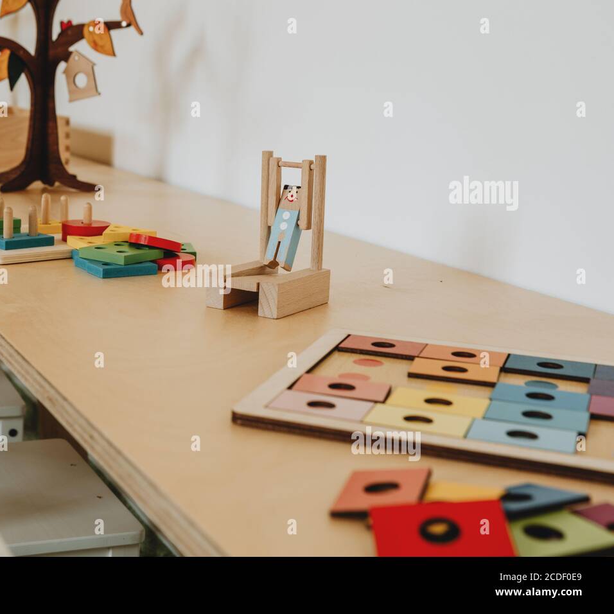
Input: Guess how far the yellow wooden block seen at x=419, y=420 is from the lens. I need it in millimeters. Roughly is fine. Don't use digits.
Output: Seven hundred thirty-six millimetres.
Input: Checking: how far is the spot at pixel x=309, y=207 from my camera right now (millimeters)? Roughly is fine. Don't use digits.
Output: Nine hundred eighty millimetres.
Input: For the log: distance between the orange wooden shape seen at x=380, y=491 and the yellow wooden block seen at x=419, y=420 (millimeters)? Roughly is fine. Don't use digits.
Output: Eighty-five millimetres.
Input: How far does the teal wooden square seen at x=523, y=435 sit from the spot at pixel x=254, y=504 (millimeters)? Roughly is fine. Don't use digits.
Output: One hundred fifty-eight millimetres.
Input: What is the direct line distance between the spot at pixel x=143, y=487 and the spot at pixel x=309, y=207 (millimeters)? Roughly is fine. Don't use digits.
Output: Three hundred fifty-seven millimetres.
